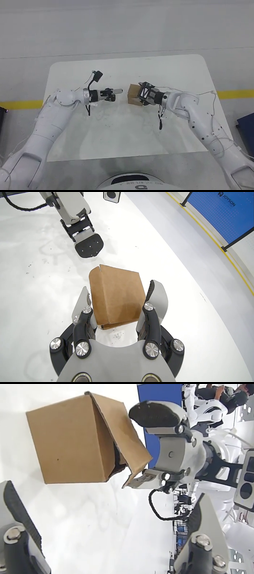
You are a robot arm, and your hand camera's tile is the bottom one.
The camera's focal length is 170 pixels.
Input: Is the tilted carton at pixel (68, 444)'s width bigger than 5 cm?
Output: Yes
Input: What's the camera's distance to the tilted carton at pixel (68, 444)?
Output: Around 174 mm
